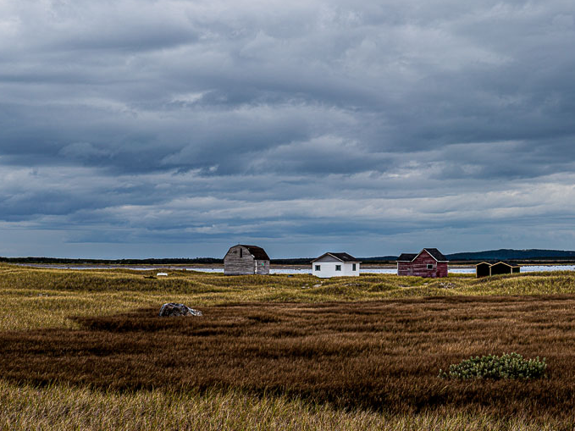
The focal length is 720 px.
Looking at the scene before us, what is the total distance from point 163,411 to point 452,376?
6051 mm

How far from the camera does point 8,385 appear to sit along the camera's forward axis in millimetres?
14398

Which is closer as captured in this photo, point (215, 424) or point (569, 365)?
point (215, 424)

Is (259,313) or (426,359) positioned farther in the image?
(259,313)

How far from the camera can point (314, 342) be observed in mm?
22351

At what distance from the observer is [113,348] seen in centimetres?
2151

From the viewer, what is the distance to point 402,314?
115 ft

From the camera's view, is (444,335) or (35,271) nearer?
(444,335)

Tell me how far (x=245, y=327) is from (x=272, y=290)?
115 feet

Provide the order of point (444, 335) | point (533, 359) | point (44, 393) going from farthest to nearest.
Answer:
point (444, 335), point (533, 359), point (44, 393)

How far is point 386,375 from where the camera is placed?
15263 mm

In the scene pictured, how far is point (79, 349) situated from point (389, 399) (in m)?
11.1

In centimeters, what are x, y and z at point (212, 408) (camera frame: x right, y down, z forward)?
(-111, 308, 1215)

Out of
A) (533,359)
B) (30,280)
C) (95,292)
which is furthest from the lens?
(30,280)

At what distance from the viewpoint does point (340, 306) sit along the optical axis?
140 ft

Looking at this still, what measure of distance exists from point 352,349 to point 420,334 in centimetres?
563

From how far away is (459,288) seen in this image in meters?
68.7

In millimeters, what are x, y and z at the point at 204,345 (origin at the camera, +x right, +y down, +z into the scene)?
(-2262, 3770, 21969)

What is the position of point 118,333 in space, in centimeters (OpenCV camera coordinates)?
(-560, 404, 2673)

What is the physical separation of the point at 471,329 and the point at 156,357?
12619 mm

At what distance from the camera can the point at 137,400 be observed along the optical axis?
1301 centimetres

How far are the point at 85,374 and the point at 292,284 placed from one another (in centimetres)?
6242

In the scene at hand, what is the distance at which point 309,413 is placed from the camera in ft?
38.4
